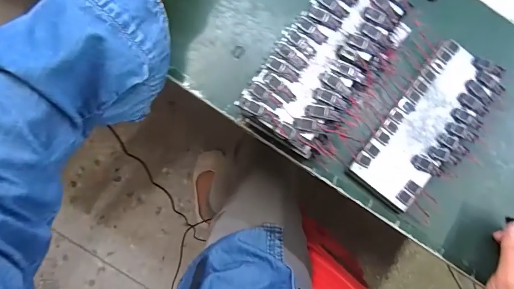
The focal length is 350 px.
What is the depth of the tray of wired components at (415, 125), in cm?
41.2
